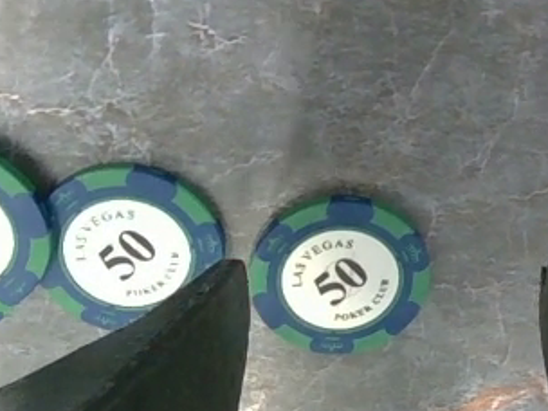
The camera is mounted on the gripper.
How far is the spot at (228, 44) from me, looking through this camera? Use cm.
about 15.2 cm
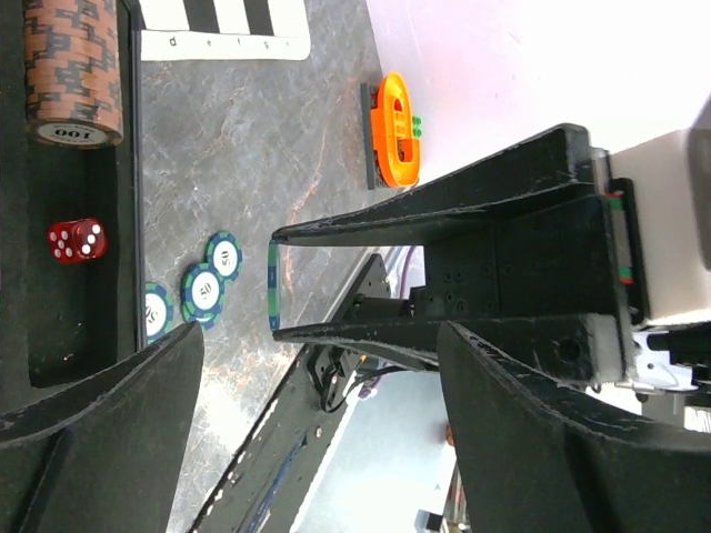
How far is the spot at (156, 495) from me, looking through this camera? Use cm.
about 10.2 cm
